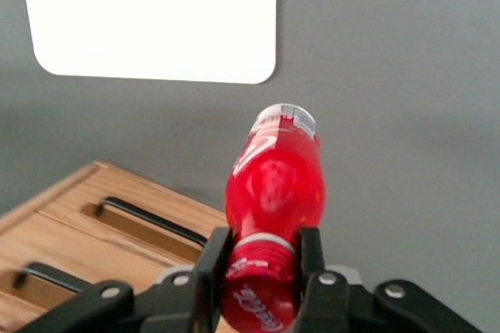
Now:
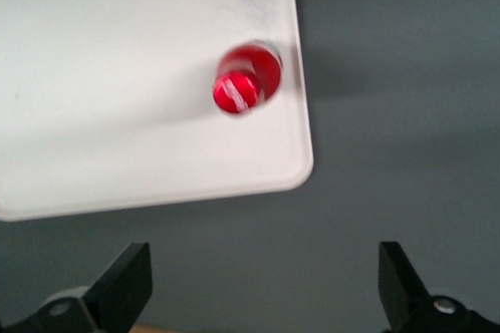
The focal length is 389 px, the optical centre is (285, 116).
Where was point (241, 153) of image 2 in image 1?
[223, 52]
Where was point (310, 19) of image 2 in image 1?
out of view
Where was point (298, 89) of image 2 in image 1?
[271, 9]
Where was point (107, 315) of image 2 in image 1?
on the gripper
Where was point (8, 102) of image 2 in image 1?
out of view
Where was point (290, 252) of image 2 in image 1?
hidden
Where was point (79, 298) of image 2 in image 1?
on the gripper
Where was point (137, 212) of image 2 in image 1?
[143, 85]
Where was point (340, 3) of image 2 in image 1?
out of view
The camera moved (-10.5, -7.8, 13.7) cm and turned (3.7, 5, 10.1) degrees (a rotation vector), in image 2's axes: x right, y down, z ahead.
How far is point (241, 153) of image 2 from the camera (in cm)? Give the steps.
Match in image 1: (223, 52)
Lens distortion: small
Corrected for the turn = (223, 52) rotated by (-3.7, -5, -10.1) degrees = (180, 91)
Disparity in y = 91 - 153 = -62 px
Pixels from centre = 91 - 116 = -25 px
Depth = (focal length * move down - pixels from centre * move ahead) / disparity = (389 * (-7.8) - (-25) * 13.7) / (-62) = (-3034.2 - (-342.5)) / (-62) = -2691.7 / (-62) = 43.4 cm
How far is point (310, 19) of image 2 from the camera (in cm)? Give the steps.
Match in image 1: out of view, so can't triangulate
Depth by eye ~ 40.0 cm
